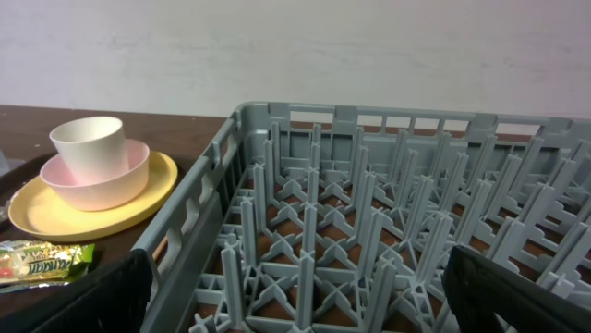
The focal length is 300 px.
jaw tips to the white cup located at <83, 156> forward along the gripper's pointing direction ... 23.0 cm.
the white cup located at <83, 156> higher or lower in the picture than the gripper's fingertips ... Higher.
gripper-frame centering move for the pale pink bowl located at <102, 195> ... Left 22.0 cm, down 10.2 cm.
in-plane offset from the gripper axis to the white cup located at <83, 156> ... Left 23.4 cm, down 5.7 cm.
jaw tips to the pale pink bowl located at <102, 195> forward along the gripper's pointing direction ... 22.2 cm.
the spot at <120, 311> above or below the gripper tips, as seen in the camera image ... Below.
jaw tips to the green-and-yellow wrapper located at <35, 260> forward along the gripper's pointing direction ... 14.8 cm.
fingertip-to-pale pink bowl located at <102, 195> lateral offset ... Left 22.0 cm.
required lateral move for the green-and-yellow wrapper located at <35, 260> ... Left.
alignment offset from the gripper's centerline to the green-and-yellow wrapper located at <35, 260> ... Left 24.8 cm, down 13.1 cm.
